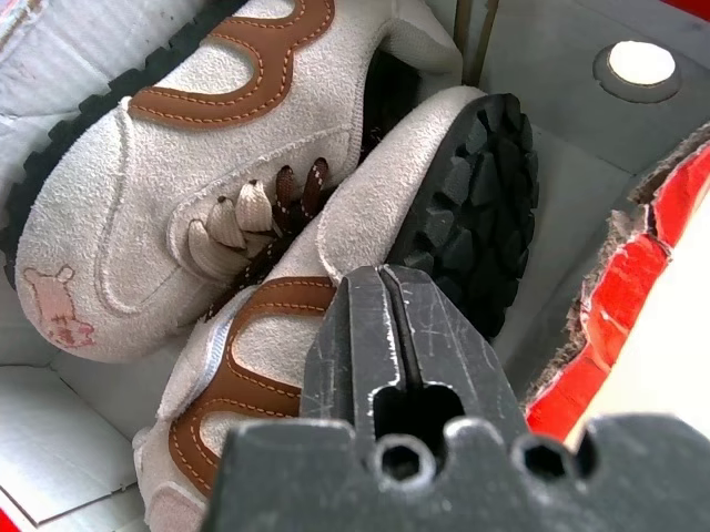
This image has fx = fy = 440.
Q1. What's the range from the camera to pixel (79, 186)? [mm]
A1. 115 millimetres.

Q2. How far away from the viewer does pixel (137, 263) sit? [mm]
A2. 125 millimetres.

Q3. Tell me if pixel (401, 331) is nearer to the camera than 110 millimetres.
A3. Yes.

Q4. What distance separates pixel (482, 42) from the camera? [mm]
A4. 145 millimetres.

